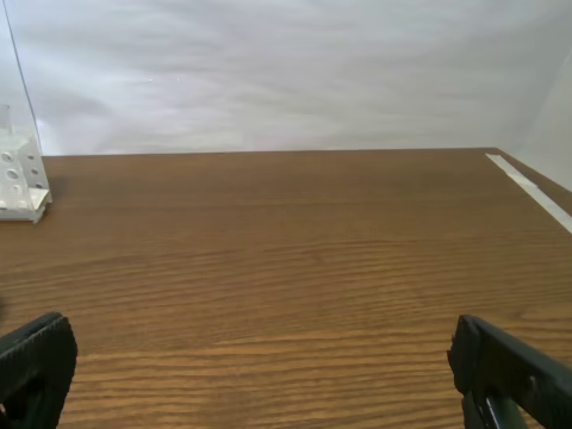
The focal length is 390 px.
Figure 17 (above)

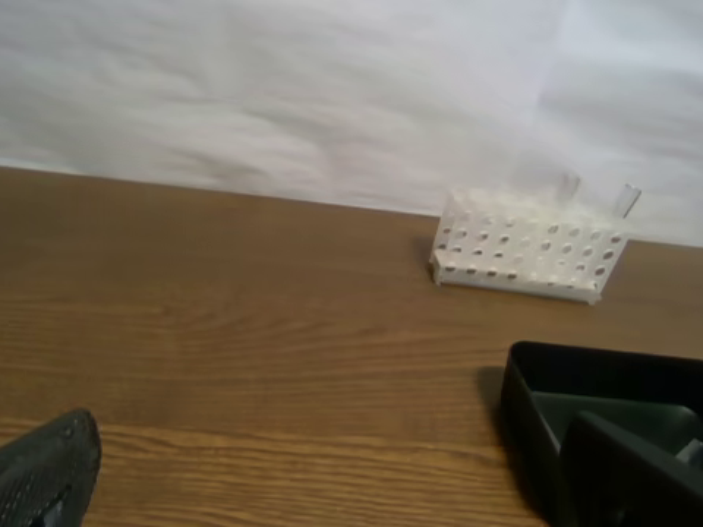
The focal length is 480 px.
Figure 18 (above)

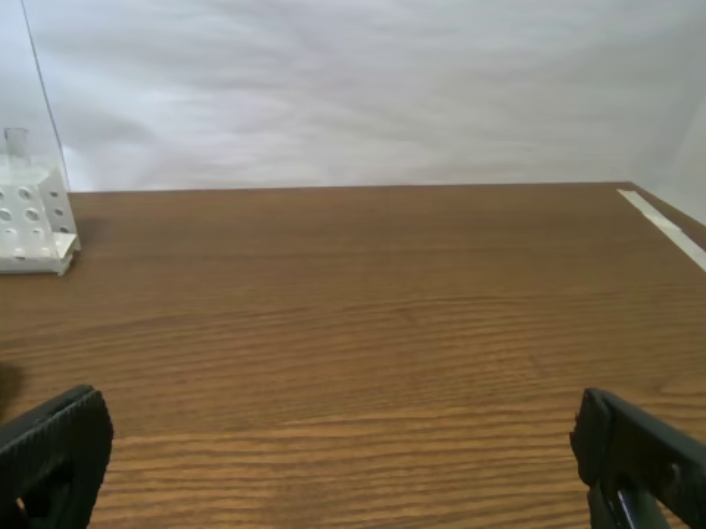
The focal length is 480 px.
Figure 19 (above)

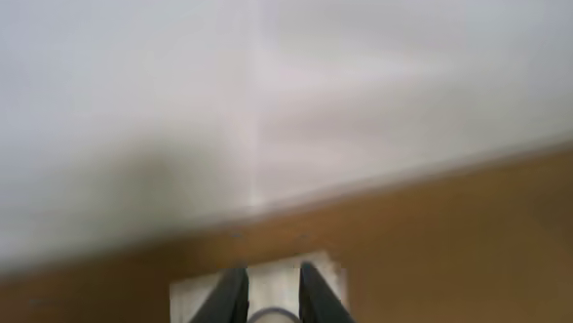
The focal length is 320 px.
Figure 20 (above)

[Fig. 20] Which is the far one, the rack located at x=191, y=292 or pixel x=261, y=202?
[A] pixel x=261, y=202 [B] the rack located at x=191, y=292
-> A
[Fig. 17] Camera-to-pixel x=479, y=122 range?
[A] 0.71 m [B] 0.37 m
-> A
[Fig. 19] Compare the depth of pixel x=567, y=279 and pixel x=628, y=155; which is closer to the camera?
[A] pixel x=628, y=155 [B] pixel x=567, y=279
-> B
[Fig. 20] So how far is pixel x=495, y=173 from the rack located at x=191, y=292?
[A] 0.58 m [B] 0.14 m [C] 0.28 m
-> A
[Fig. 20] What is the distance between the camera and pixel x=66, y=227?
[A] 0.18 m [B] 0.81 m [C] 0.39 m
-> C
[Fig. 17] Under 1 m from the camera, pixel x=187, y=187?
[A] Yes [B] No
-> A
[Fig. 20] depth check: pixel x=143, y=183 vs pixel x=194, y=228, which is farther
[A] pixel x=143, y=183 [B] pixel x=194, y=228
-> B
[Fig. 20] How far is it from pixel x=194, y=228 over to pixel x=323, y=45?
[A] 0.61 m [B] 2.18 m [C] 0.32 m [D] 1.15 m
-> C
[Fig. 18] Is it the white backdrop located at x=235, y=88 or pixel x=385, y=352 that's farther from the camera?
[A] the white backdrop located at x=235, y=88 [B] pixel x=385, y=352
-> A
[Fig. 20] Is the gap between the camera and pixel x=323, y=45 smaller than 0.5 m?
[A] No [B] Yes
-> B
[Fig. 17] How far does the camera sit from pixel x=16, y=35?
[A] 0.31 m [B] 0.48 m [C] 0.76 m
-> B
